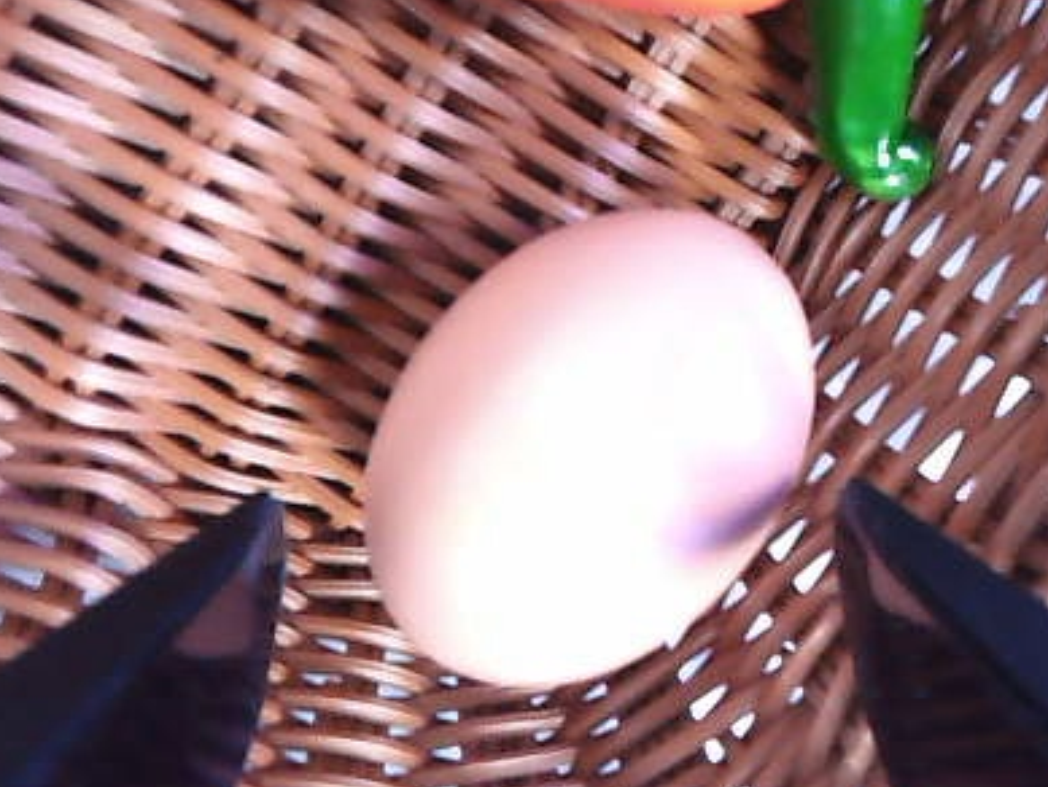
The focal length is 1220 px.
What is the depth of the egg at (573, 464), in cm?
13.5
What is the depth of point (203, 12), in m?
0.141
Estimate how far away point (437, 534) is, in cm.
12.9
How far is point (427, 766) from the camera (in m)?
0.160
